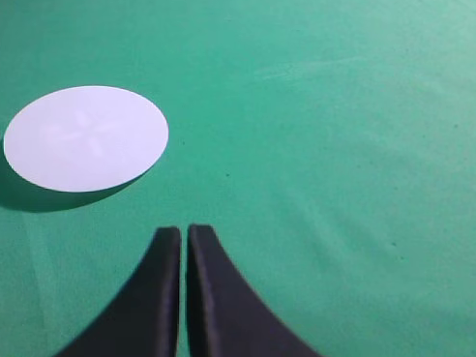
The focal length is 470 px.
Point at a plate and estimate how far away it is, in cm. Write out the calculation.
Location: (85, 137)
Opposite edges: (3, 139), (167, 139)
Apparent size = 167 - 3 = 164 px
Actual size ≈ 11.8 cm
Depth = focal length × actual size / apparent size = 470 × 11.8 / 164 = 33.8 cm
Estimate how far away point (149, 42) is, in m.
0.460
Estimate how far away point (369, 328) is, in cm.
22.3
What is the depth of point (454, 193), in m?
0.277
